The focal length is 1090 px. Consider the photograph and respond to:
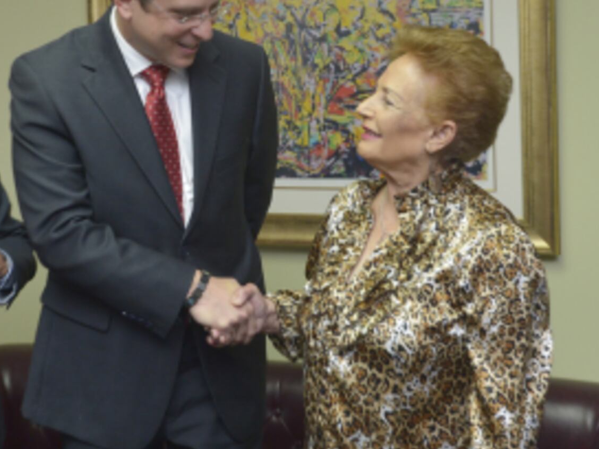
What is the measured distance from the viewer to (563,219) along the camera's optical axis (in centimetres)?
351

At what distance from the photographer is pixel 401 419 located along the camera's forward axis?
2069mm

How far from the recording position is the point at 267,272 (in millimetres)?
3963

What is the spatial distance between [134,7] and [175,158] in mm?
341

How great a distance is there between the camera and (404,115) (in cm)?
207

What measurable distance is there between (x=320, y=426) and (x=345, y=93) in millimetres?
1774

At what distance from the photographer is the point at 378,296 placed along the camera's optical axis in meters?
2.07

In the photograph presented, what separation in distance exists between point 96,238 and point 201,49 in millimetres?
525

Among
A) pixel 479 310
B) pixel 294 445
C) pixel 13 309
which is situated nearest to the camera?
pixel 479 310

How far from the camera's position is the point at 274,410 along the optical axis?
373cm

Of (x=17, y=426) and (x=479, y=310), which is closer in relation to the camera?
(x=479, y=310)

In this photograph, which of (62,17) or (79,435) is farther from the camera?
(62,17)

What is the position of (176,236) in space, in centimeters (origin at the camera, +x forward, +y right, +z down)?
(241, -27, 3)

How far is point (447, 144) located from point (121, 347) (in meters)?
0.86

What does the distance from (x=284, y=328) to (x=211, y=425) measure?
0.28 metres

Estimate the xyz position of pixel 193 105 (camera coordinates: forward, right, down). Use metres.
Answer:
(2.45, -0.24, -0.27)

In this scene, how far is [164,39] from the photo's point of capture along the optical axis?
2.33 meters

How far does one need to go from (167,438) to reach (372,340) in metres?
0.67

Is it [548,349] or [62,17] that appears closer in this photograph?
[548,349]

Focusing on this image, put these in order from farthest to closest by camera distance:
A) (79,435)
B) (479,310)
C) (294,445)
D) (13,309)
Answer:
(13,309) > (294,445) > (79,435) > (479,310)

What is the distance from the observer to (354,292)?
2.10m

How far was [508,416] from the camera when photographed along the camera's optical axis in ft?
6.37

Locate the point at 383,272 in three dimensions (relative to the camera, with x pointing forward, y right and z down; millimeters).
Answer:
(2075, 158, 91)
